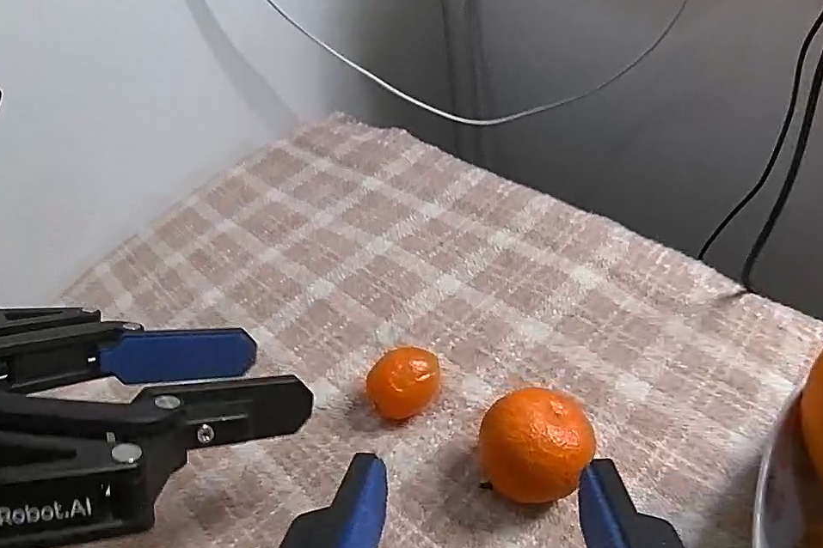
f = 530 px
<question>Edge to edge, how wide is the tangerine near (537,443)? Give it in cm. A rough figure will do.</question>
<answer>4</answer>
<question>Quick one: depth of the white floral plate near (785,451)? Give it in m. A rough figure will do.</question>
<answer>0.14</answer>
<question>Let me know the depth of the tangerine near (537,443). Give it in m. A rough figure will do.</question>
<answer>0.15</answer>
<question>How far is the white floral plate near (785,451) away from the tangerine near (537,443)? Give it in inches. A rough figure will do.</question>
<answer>3</answer>
